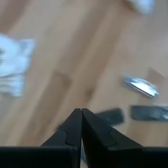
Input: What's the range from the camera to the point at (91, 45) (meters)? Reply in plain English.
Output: The point at (91, 45) has a depth from the camera of 0.285 m.
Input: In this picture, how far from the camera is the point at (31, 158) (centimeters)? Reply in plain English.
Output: From where the picture was taken, the point at (31, 158) is about 3.3 cm away.
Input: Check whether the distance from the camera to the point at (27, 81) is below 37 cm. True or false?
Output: True.
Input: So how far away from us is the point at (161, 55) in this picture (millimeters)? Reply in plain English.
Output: The point at (161, 55) appears at a camera distance of 350 mm.
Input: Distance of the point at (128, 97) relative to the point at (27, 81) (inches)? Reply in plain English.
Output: Straight-line distance, the point at (27, 81) to the point at (128, 97): 7.5 in.
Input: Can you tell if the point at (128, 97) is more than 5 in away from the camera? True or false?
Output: True.
